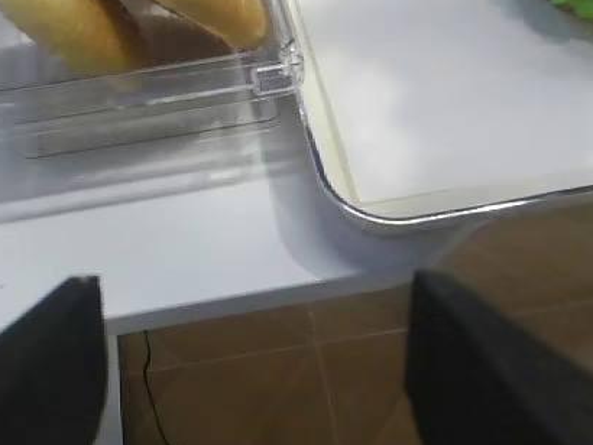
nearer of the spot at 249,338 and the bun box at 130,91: the bun box at 130,91
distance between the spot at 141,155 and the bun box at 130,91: 5.0 cm
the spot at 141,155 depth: 33.5 cm
